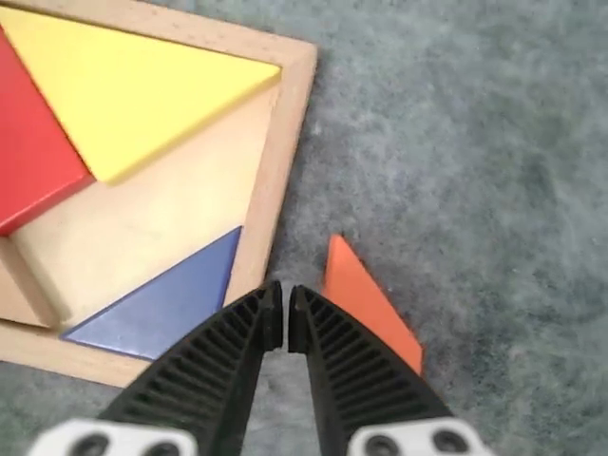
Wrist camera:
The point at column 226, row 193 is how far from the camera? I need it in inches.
Around 5.9 in.

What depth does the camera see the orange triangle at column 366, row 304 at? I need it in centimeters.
Around 14.0 cm.

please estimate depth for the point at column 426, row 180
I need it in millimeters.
Around 152 mm.

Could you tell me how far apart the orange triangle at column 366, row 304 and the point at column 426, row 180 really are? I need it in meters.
Around 0.049 m.

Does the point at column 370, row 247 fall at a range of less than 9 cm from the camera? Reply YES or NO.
NO.

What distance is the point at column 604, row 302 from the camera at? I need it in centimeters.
Around 15.0 cm.

